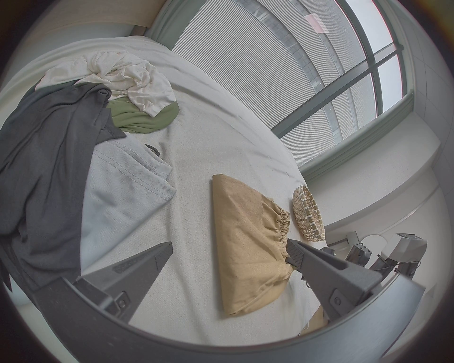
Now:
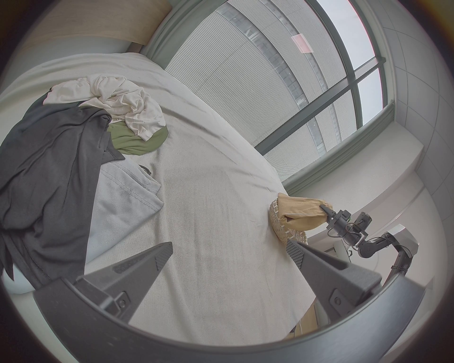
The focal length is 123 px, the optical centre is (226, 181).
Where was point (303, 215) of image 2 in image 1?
moved
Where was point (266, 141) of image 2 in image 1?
[280, 125]
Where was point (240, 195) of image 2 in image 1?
[261, 179]
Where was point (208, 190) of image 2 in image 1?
[227, 174]
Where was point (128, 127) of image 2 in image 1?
[132, 103]
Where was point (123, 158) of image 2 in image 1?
[124, 135]
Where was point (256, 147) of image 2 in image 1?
[272, 130]
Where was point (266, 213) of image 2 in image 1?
[287, 202]
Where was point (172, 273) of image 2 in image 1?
[188, 276]
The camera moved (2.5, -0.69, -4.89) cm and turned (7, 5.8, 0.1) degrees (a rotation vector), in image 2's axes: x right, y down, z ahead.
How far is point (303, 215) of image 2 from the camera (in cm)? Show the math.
In image 1: it moved, so can't triangulate
Depth ≈ 40.8 cm
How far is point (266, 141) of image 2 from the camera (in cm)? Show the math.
In image 1: (280, 125)
Lens distortion: too large to triangulate
Depth ≈ 143.0 cm
